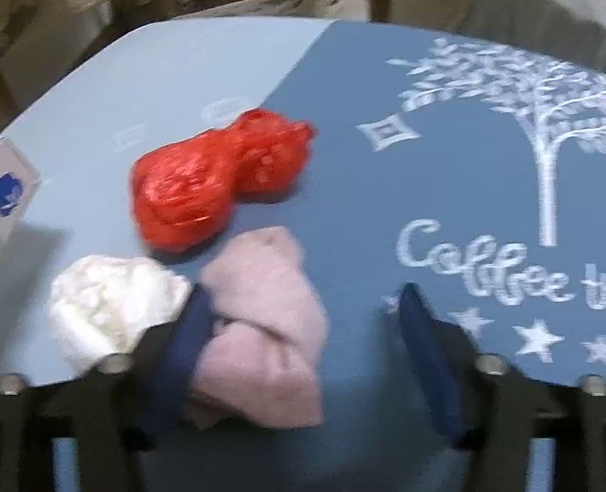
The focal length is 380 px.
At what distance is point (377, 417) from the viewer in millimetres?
115

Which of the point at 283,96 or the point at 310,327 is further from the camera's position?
the point at 283,96

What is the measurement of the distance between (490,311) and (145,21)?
2.21 m

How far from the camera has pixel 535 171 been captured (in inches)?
6.47

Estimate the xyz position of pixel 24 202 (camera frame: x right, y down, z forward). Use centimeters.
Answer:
(-11.8, -1.4, 12.7)

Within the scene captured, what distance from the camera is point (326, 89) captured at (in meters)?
0.22

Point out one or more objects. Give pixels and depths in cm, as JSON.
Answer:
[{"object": "pink cloth", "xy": [267, 326], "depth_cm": 10.8}]

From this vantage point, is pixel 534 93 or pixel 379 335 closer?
pixel 379 335

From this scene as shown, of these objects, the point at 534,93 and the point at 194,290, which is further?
the point at 534,93

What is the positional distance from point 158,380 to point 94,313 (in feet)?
0.15

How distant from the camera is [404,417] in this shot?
0.373 ft

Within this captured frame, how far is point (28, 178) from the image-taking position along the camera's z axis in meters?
0.13

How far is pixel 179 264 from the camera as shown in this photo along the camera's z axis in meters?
0.16

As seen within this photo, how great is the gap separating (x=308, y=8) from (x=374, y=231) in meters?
1.70

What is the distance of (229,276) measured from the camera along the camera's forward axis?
11.7cm

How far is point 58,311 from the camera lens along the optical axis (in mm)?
101

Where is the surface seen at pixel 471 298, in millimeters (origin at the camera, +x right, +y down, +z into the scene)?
(65, 22, 134)

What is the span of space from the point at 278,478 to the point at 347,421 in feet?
0.10
